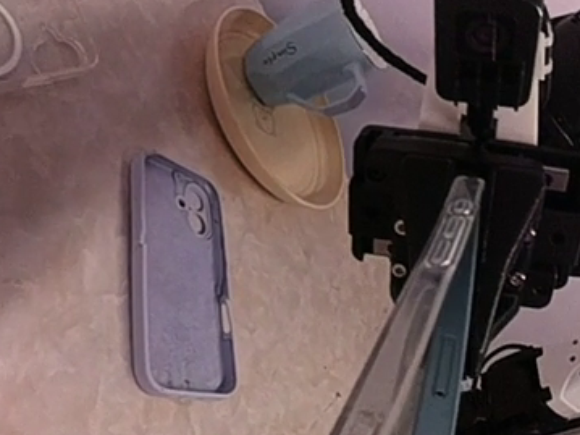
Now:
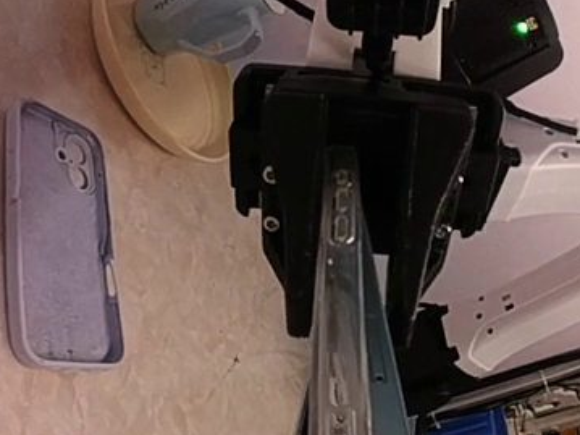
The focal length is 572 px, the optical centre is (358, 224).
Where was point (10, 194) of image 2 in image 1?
[136, 239]
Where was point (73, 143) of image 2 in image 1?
[192, 191]
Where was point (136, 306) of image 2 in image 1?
[247, 342]
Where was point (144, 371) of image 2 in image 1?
[253, 401]
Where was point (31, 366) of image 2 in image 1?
[151, 393]
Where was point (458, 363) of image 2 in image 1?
[549, 403]
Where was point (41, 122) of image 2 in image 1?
[162, 172]
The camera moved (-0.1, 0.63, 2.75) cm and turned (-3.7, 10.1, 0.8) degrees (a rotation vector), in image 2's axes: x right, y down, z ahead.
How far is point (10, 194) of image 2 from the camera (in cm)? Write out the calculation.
In image 1: (136, 239)
Lens distortion: too large to triangulate
Estimated depth ≈ 25.4 cm
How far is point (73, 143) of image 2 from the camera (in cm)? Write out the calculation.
In image 1: (192, 191)
Lens distortion: too large to triangulate
Estimated depth ≈ 32.0 cm
